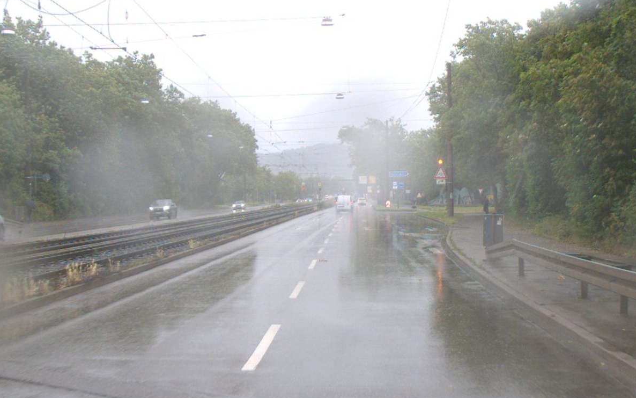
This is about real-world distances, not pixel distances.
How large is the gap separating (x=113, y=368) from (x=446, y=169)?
6193 centimetres

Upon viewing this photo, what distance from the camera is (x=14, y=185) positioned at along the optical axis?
219ft

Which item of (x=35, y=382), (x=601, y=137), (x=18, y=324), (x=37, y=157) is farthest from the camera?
(x=37, y=157)

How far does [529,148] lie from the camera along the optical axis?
3578 centimetres

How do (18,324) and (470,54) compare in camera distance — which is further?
(470,54)

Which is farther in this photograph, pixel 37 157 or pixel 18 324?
pixel 37 157

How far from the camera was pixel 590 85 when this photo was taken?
74.8ft

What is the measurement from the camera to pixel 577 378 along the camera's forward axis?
7526 mm

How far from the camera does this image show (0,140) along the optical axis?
189 ft

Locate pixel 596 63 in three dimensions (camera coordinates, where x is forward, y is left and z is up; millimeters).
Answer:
(25371, -8324, 3863)

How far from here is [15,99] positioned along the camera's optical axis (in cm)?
6817

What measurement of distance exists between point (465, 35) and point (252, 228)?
3056cm

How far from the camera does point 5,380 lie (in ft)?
25.3

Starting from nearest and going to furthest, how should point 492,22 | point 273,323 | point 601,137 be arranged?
point 273,323 → point 601,137 → point 492,22

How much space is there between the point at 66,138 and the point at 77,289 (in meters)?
67.6

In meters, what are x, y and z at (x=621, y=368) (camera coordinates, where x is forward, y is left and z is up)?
(8.07, -2.88, -1.54)

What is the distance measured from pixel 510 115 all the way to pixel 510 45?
69.8ft

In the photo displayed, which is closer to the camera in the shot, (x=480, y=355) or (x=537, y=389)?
(x=537, y=389)

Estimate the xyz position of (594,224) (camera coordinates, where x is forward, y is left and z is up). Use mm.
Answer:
(24123, -7840, -680)

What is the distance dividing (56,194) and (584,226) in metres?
58.6

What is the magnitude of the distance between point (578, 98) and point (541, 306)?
1215cm

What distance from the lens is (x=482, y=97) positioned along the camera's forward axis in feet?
208

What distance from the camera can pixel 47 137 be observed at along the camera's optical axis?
244ft
